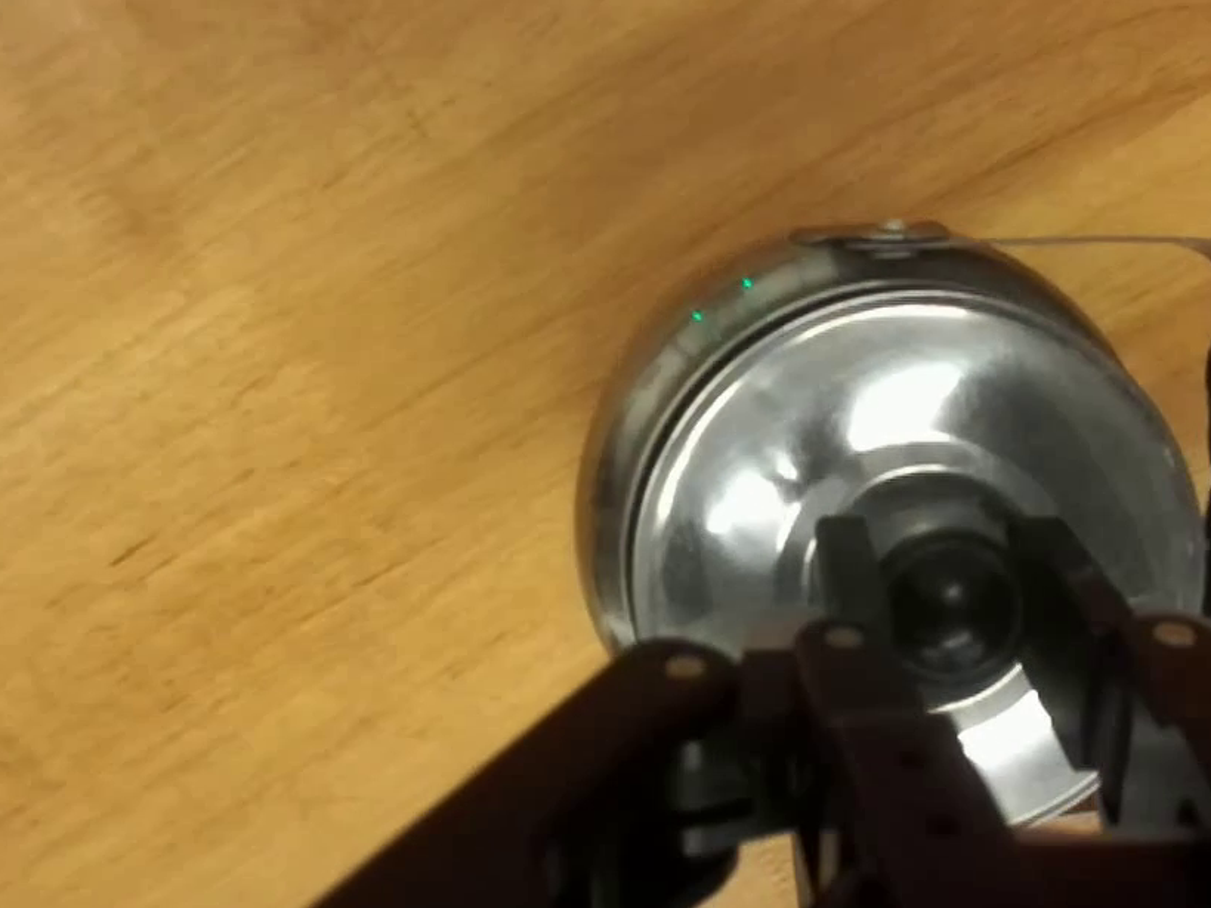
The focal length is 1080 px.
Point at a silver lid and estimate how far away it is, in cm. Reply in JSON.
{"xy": [895, 391], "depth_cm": 17.3}
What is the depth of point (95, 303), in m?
0.234
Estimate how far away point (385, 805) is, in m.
0.268
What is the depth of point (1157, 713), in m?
0.117
